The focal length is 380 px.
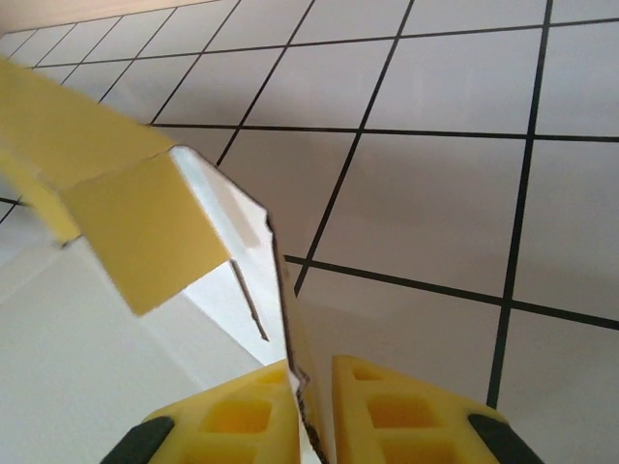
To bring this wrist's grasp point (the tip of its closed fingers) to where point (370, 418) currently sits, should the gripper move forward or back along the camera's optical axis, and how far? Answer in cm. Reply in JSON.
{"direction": "back", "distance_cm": 2.9}

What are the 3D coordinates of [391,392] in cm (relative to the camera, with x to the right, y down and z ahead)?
(1.5, 2.9, 7.1)

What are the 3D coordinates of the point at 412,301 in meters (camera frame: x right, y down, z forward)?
(0.049, 0.031, 0.182)

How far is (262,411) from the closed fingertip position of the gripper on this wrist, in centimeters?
2.6

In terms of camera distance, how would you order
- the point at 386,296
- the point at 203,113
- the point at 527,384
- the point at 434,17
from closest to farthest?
the point at 527,384 → the point at 386,296 → the point at 434,17 → the point at 203,113

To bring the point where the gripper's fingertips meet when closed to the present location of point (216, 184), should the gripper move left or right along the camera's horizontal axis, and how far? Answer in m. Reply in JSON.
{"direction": "left", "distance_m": 0.023}

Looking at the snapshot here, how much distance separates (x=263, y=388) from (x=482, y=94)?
0.762 feet

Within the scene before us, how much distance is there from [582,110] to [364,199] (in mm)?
128

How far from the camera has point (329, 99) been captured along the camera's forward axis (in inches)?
11.04

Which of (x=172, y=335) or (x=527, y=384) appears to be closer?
(x=527, y=384)

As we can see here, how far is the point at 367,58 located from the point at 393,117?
0.238 feet

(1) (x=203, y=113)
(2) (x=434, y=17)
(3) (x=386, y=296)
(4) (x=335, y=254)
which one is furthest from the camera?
(1) (x=203, y=113)

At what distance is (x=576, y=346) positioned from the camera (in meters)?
0.151

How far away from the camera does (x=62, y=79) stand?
0.462m

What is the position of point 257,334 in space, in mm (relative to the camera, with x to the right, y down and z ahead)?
(-25, 48, 184)

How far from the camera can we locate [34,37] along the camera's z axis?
58.3 cm

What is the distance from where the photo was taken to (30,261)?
292 millimetres

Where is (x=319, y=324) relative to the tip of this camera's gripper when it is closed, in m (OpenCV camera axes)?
(0.003, 0.010, 0.098)

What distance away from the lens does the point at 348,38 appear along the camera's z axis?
315 millimetres

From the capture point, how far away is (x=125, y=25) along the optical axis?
489 millimetres

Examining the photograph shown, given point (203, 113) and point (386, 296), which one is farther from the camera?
point (203, 113)

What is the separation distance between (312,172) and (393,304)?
104 millimetres

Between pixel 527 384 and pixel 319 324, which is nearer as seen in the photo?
pixel 527 384

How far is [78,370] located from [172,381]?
0.068 m

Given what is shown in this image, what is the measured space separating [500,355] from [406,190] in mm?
98

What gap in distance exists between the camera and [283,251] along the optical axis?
22.1 cm

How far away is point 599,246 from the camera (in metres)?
0.168
